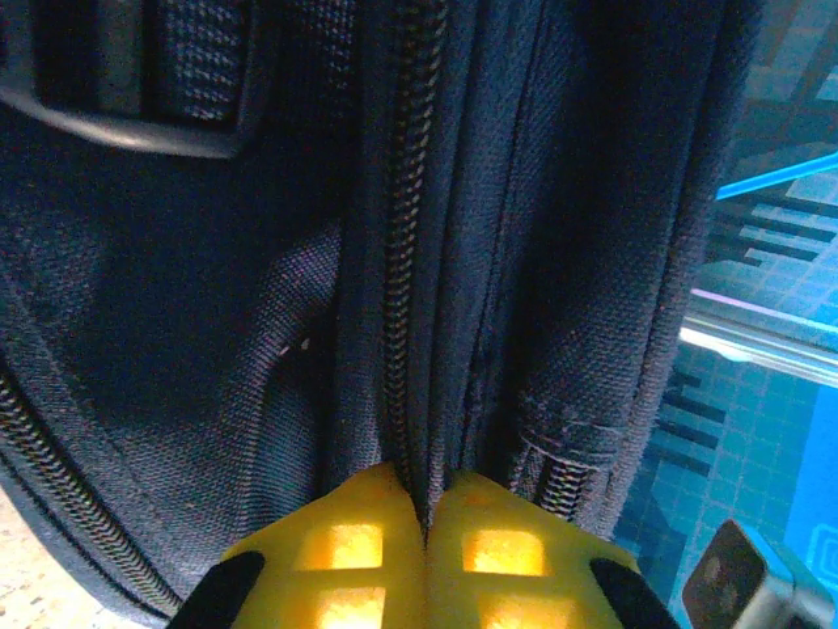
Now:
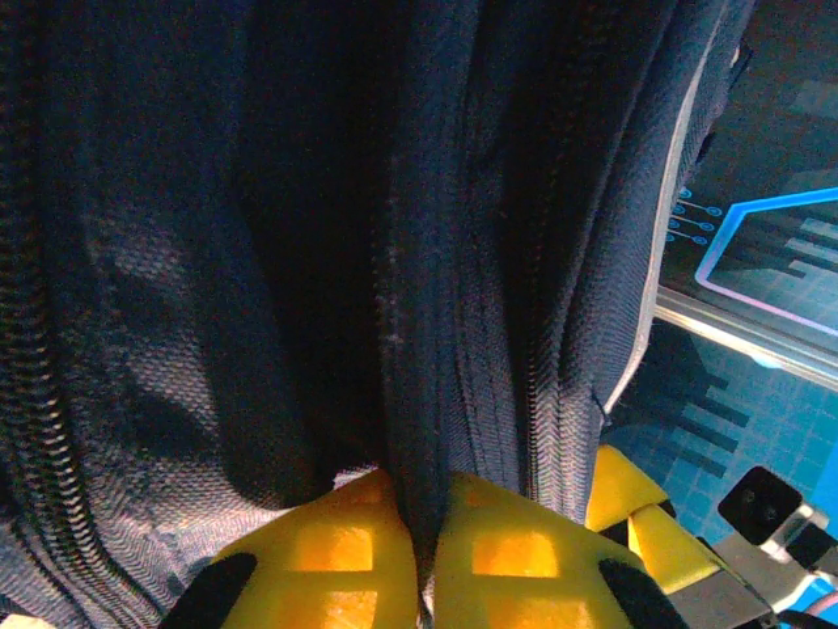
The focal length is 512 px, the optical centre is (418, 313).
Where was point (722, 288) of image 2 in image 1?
hidden
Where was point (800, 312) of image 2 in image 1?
[760, 302]
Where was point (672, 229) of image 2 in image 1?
hidden
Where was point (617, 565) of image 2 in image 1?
on the gripper
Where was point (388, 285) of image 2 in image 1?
moved
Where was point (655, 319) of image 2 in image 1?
hidden
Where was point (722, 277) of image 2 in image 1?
hidden
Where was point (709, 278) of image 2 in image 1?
hidden
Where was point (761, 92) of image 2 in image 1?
hidden
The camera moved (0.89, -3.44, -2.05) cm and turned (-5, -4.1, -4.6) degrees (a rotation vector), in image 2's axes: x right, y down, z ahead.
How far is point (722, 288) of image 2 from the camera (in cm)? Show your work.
Match in image 1: hidden, so can't triangulate
Estimated depth ≈ 74.9 cm
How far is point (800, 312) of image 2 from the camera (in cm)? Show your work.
Match in image 1: (760, 302)
Lens distortion: small
With the camera's turn undone = (760, 302) rotated by (5, 4.1, 4.6) degrees = (819, 286)
Disparity in y = 286 - 312 = -26 px
Pixels from centre = 286 - 313 = -27 px
Depth = (focal length · move down - pixels from centre · move ahead) / disparity = (512 · (-3.44) - (-27) · (-2.05)) / (-26) = (-1761.28 - 55.35) / (-26) = -1816.63 / (-26) = 69.9 cm
